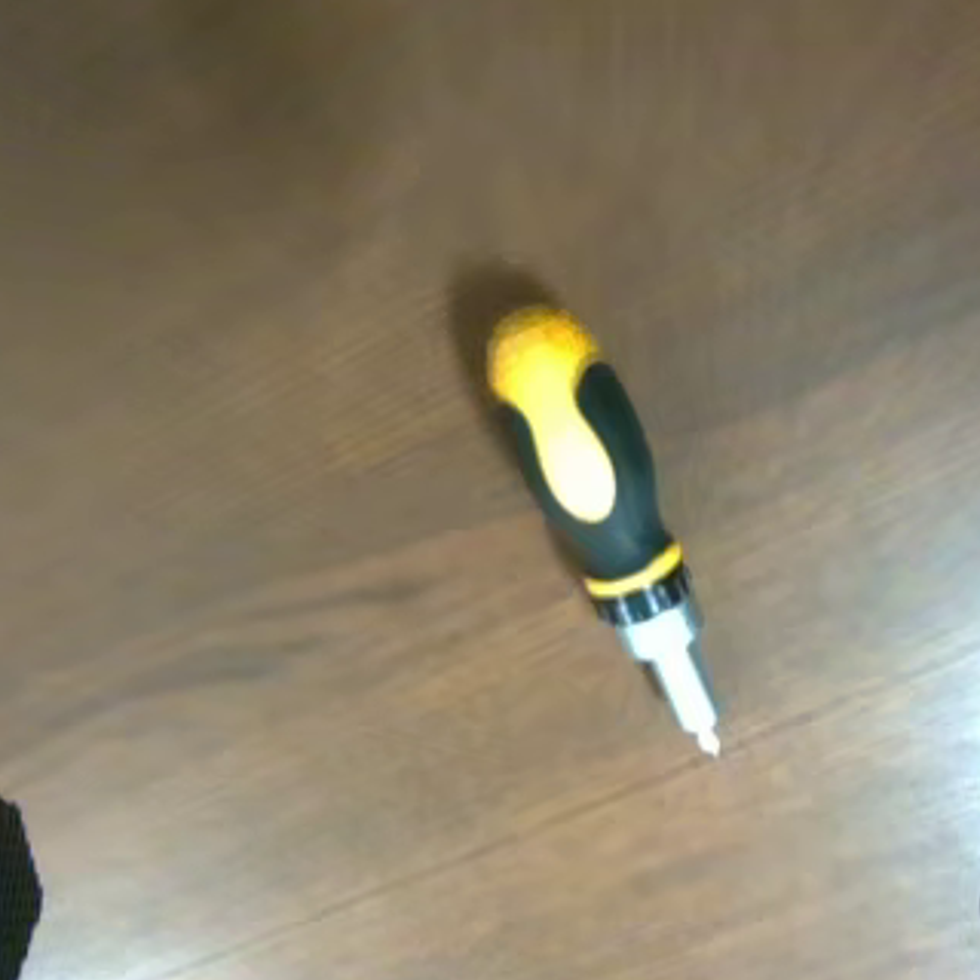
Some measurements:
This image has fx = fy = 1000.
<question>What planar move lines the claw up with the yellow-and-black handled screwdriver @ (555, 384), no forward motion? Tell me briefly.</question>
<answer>About 10 mm right and 1 mm up.</answer>
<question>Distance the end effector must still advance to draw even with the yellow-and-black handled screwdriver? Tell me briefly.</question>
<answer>The yellow-and-black handled screwdriver: 139 mm.</answer>
